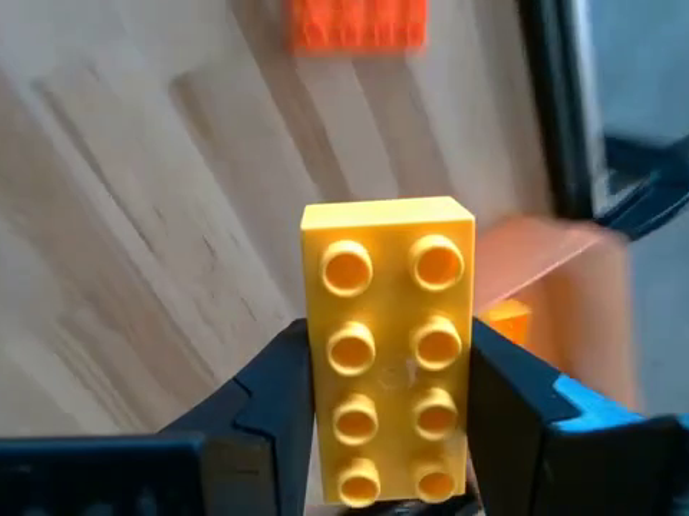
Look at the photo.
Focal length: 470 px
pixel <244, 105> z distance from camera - 22.7 centimeters
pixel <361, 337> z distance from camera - 8.5 centimeters
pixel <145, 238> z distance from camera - 23.5 centimeters
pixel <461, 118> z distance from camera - 27.3 centimeters
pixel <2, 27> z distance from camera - 18.3 centimeters
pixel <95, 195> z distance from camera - 21.9 centimeters
